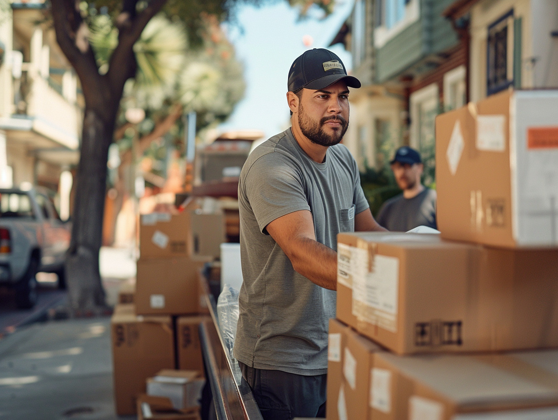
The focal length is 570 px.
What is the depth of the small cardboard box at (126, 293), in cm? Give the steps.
Edge pixels: (127, 280), (127, 303)
Actual size ≈ 25.7 cm
Size in the image = 303 - 280 = 23 px
Depth = focal length * actual size / size in the image = 570 * 25.7 / 23 = 636.9 cm
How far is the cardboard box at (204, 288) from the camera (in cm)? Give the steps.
Edge pixels: (203, 269), (203, 313)
Actual size ≈ 33.2 cm
Size in the image = 313 - 269 = 44 px
Depth = focal length * actual size / size in the image = 570 * 33.2 / 44 = 430.1 cm
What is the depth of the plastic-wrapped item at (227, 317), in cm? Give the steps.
Edge pixels: (230, 286), (230, 357)
Actual size ≈ 37.1 cm
Size in the image = 357 - 286 = 71 px
Depth = focal length * actual size / size in the image = 570 * 37.1 / 71 = 297.8 cm
